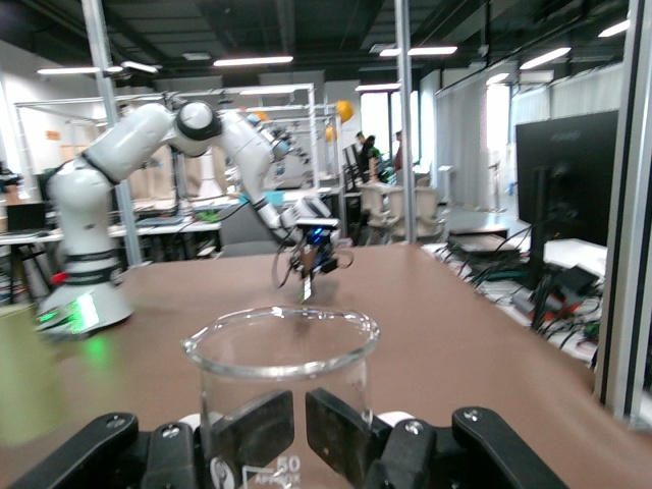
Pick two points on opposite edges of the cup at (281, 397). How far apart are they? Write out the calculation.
Actual span ≈ 4.3 cm
Endpoints: (201, 397), (368, 397)
Apparent span = 368 − 201 = 167 px
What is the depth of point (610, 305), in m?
0.533
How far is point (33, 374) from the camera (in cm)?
45.0
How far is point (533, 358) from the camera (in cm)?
72.0
